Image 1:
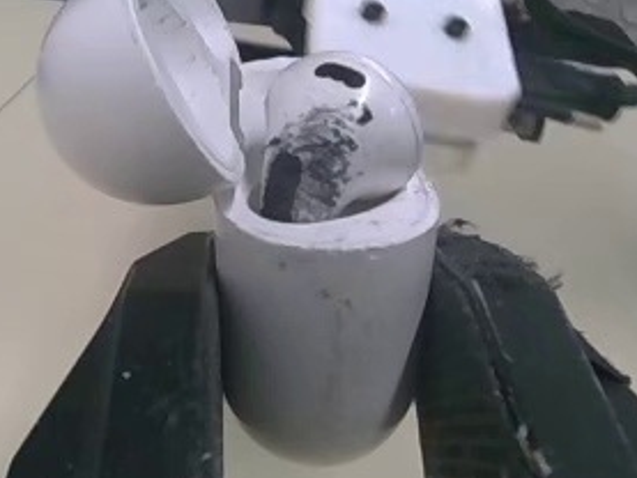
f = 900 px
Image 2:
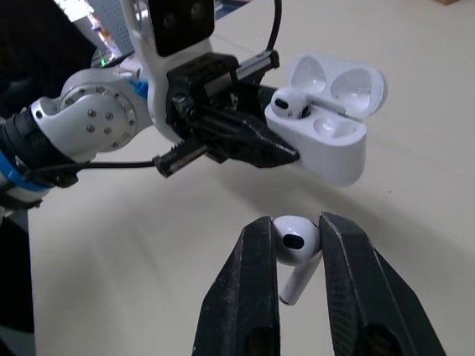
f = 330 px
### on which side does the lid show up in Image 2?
right

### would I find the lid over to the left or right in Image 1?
left

